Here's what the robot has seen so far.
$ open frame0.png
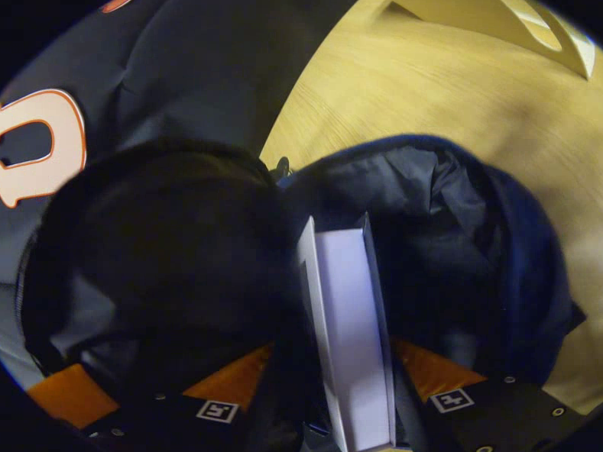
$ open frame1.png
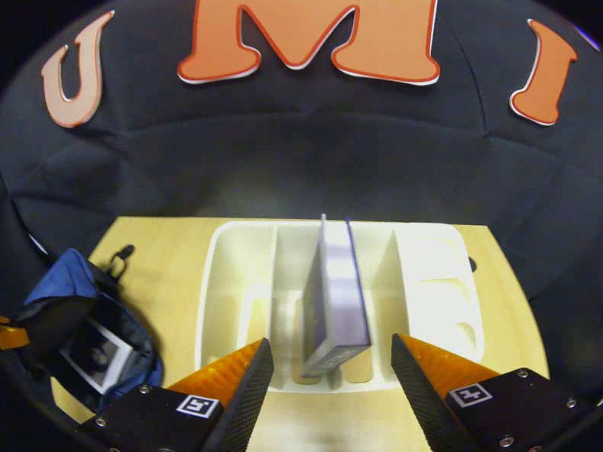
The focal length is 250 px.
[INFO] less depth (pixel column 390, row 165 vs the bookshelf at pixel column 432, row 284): the bookshelf at pixel column 432, row 284
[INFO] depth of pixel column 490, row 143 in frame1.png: 30.2 cm
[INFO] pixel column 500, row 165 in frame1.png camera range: 33.6 cm
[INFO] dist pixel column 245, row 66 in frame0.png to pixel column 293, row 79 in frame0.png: 10.4 cm
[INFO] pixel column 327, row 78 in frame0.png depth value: 31.5 cm
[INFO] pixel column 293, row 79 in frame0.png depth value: 38.3 cm
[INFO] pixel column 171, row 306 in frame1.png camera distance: 40.9 cm
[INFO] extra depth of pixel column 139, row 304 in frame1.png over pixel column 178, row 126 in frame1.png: 7.9 cm
